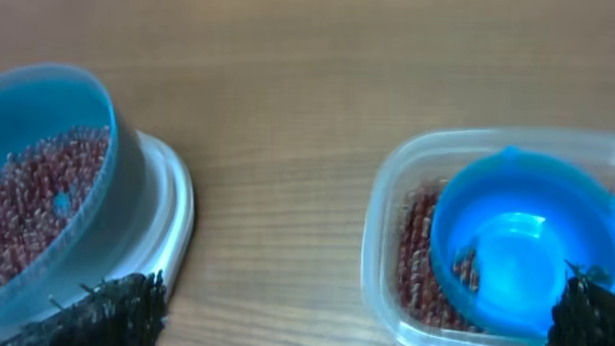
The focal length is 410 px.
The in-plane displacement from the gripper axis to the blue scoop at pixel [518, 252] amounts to 8 cm to the right and 7 cm down.
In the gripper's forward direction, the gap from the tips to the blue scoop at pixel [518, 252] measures 10 cm.
